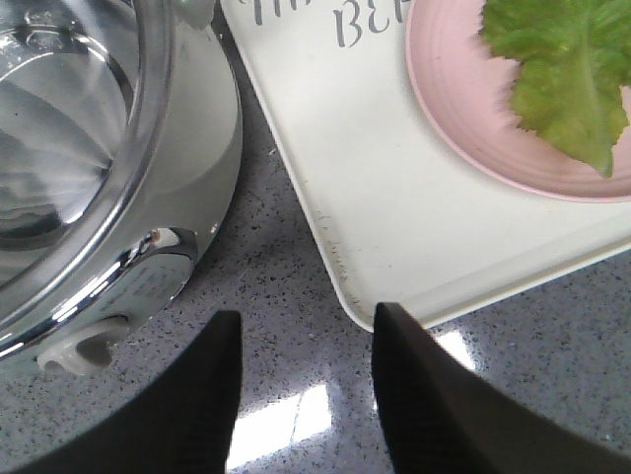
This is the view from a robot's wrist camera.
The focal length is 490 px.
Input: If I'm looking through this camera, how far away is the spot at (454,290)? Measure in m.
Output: Approximately 0.289m
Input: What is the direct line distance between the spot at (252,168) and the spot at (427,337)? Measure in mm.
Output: Approximately 235mm
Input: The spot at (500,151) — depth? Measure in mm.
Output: Approximately 300mm
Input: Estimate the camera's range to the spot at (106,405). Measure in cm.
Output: Approximately 30.6cm
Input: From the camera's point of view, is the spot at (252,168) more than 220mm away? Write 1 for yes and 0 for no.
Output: 1
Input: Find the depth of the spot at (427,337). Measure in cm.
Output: Approximately 9.7cm
